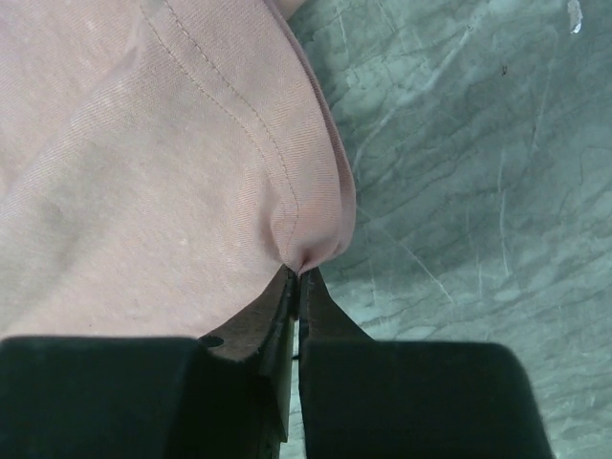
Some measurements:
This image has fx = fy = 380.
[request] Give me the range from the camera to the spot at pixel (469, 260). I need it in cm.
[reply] Somewhere near 14.0 cm.
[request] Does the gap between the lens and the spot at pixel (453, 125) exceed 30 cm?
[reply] nope
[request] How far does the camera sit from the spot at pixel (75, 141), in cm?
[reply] The spot at pixel (75, 141) sits about 12.8 cm away.
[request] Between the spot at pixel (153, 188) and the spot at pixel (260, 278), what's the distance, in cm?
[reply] About 5.4 cm apart.
